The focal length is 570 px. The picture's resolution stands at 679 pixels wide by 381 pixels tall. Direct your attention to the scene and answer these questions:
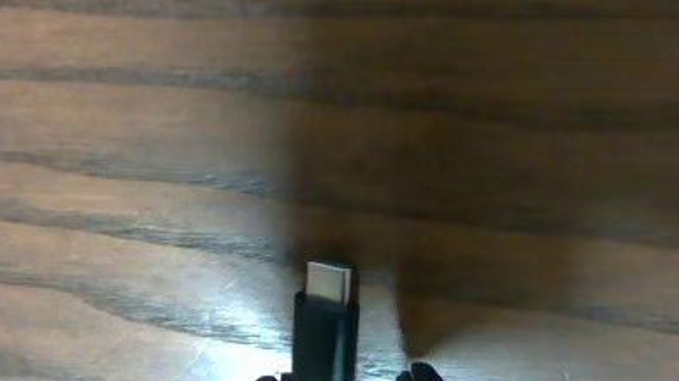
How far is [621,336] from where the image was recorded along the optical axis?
0.100 metres

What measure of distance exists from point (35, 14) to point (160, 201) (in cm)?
4.0

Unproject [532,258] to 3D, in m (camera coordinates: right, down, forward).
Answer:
(0.033, 0.012, 0.099)

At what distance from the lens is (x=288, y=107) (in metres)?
0.099

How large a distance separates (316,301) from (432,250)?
22mm

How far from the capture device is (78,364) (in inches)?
4.51

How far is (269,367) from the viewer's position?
4.30 inches

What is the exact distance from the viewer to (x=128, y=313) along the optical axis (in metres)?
0.111

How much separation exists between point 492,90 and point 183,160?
0.181ft

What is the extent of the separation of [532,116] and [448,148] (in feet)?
0.047

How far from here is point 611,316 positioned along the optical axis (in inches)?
3.91

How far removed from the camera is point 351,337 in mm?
99

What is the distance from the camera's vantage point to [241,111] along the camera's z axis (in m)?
0.100

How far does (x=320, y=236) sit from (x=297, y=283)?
0.033 ft

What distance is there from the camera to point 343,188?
0.101 meters

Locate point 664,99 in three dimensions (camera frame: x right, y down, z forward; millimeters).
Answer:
(52, -14, 92)

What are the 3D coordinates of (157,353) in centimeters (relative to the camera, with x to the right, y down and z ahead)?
(-3.6, 3.3, 11.2)
